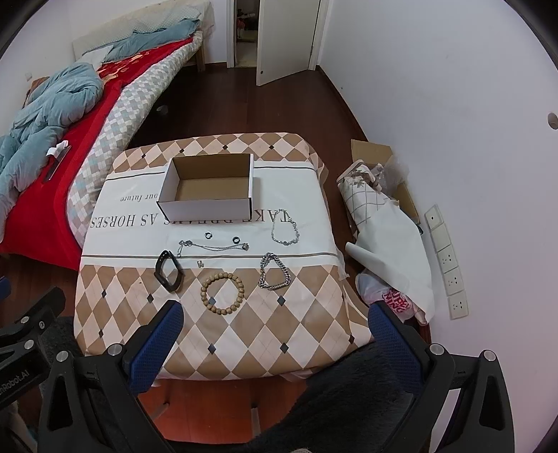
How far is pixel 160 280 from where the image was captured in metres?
0.349

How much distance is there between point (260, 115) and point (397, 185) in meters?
1.005

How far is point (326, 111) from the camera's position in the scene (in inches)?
59.36

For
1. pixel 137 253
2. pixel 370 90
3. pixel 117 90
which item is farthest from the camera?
pixel 370 90

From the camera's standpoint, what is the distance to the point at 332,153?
1255mm

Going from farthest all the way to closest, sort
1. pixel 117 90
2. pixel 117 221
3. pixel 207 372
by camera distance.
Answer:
pixel 117 90, pixel 117 221, pixel 207 372

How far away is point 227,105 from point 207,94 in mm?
290

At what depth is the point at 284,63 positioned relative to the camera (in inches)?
64.31

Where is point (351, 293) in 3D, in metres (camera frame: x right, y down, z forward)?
(0.152, 0.139, 0.432)

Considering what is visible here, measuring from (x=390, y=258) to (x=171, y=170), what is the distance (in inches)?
28.57

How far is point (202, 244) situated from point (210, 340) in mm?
181

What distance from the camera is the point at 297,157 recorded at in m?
0.548

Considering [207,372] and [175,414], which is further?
[175,414]

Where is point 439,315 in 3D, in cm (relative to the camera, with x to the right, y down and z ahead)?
(63.6, 34.1, 64.5)

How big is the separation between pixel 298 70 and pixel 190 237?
2.217 meters

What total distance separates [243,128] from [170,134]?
19.37 inches

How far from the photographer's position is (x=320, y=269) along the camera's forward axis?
1.317 ft

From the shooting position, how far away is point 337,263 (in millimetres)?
418

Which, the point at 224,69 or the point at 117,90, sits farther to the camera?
the point at 224,69

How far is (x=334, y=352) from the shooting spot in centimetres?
33.0

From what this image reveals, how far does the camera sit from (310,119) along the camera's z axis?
1.417 metres

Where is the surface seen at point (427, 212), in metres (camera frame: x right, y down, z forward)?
(0.618, -0.066, 0.768)

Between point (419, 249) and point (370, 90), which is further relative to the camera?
point (370, 90)
